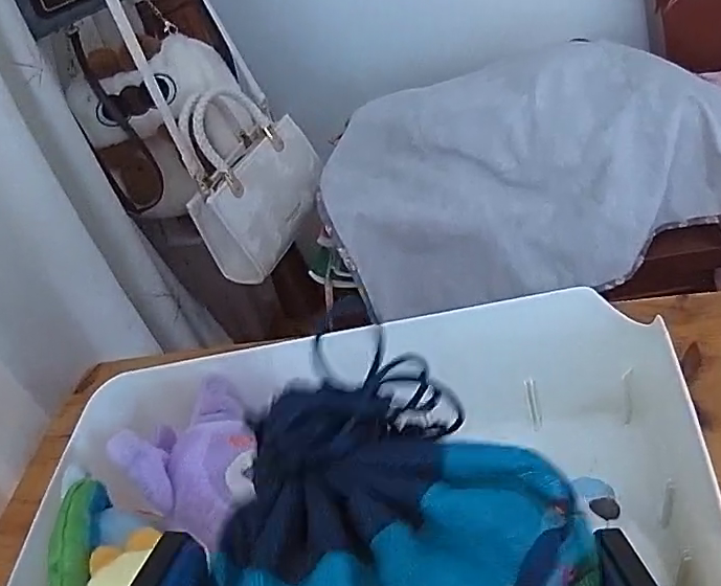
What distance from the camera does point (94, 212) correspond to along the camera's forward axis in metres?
0.691

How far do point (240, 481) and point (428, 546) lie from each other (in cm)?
19.5

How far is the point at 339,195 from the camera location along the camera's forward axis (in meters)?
0.773

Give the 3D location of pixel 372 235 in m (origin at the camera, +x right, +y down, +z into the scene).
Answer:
(0.013, -0.064, 0.728)

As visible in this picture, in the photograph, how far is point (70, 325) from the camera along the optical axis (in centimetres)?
58.9

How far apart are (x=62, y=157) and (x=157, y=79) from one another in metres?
0.178

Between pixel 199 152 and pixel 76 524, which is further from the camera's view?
pixel 199 152

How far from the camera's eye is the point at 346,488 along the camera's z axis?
104 millimetres

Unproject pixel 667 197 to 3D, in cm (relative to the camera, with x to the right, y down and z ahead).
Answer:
(34.3, -11.6, 66.9)

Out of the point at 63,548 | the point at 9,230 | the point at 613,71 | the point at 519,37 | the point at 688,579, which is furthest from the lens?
the point at 519,37

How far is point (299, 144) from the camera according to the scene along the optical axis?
2.795ft

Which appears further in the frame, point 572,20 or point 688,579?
point 572,20

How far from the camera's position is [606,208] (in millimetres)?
675

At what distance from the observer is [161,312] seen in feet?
2.596

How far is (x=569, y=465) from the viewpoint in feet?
1.008

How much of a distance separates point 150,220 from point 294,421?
2.740ft

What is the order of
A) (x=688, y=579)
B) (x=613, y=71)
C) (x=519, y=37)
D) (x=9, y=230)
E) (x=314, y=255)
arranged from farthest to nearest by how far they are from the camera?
(x=519, y=37) → (x=314, y=255) → (x=613, y=71) → (x=9, y=230) → (x=688, y=579)

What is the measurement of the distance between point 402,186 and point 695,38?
536 mm

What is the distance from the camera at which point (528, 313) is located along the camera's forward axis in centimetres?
29.8

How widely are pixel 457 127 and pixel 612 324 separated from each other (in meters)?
0.538

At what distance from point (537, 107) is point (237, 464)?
614 mm

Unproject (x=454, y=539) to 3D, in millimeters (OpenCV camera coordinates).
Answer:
(15, 38, 95)
